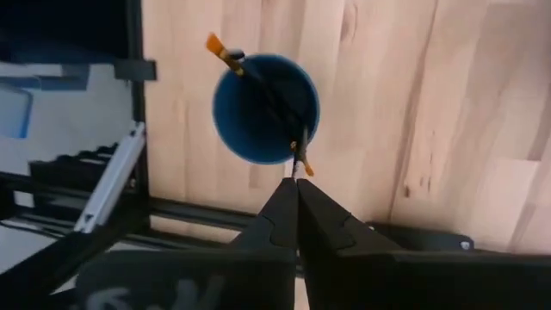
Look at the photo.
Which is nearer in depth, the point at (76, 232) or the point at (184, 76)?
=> the point at (76, 232)
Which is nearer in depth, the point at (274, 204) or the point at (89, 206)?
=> the point at (274, 204)
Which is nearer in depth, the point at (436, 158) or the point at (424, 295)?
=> the point at (424, 295)
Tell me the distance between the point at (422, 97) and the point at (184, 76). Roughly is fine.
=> roughly 28 centimeters
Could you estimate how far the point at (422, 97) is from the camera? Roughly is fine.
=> roughly 31 centimeters
